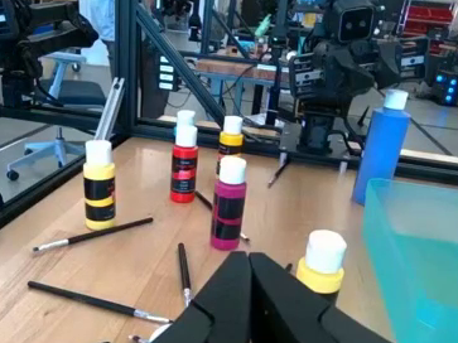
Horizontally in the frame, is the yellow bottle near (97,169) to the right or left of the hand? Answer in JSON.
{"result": "left"}
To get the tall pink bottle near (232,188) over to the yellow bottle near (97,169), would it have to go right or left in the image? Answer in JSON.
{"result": "left"}
